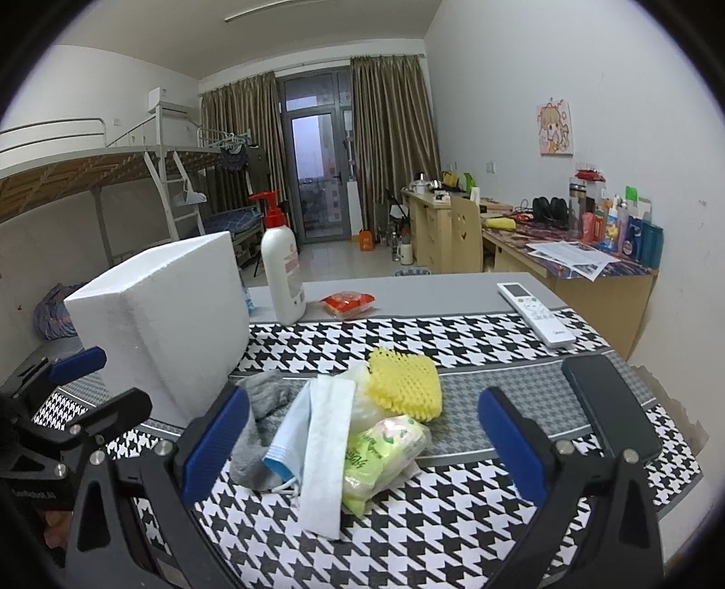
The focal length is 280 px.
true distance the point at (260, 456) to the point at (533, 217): 52 inches
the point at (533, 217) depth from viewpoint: 41 inches
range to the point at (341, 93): 115 inches
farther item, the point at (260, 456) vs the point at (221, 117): The point at (221, 117)
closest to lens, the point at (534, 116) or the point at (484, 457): The point at (484, 457)
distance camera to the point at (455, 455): 8 inches
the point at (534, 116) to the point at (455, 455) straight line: 66 inches
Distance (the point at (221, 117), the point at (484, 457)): 174 inches
